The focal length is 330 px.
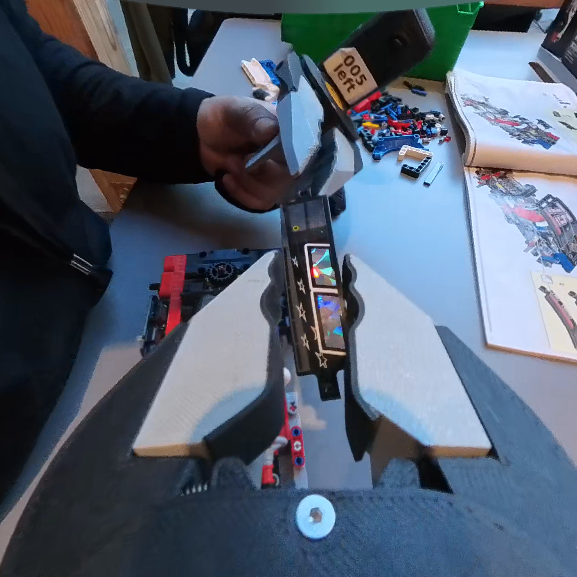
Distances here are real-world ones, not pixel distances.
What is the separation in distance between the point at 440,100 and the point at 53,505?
607mm

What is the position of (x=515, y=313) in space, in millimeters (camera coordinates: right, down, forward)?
(195, 22, 267)

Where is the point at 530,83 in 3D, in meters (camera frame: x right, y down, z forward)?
(0.404, -0.339, 0.516)

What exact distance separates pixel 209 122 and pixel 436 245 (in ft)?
0.785

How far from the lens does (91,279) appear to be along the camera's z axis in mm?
278

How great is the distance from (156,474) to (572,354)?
30.9 cm

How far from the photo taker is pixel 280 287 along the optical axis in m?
0.120

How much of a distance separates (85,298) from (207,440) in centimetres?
25.4

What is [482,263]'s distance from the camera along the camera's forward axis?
0.979 feet

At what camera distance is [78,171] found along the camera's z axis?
149.2 centimetres

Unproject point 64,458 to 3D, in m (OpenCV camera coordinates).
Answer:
(-0.041, 0.032, 0.064)

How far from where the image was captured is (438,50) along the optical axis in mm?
490

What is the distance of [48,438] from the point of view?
0.753 ft

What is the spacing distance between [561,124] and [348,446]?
496mm

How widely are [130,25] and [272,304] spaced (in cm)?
145.2

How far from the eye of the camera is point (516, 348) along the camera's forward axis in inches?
9.76

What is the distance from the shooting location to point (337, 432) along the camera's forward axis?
22.1cm

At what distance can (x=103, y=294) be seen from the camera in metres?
0.295
